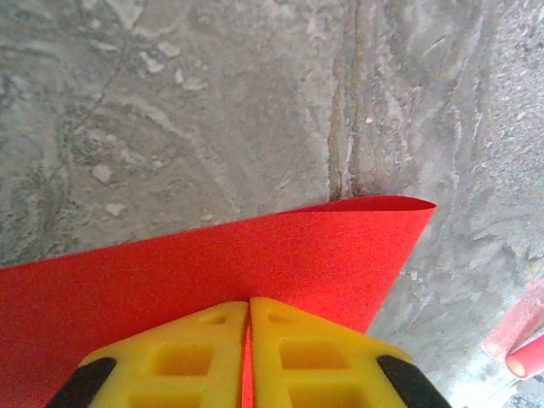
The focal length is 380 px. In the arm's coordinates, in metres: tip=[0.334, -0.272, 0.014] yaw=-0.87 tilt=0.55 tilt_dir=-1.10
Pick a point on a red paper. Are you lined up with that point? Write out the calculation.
Red paper: at (328, 259)
Where the gripper would land: (242, 318)
Offset right in the image ≈ 0.024 m
Offset up in the image ≈ 0.010 m
Image right, in the arm's axes = (cos(yaw), sin(yaw)) = (cos(-0.87), sin(-0.87)) = (0.645, -0.764)
Image up, in the arm's axes = (-sin(yaw), cos(yaw)) = (0.764, 0.645)
Move = offset right × image right + offset up × image up = 0.024 × (0.645, -0.764) + 0.010 × (0.764, 0.645) = (0.023, -0.012) m
Target = tip + move = (0.334, -0.272) + (0.023, -0.012) = (0.357, -0.284) m
Distance to move = √(0.023² + (-0.012)²) = 0.026 m
Lined up (within 0.02 m)? 0.026 ≥ 0.02, so no
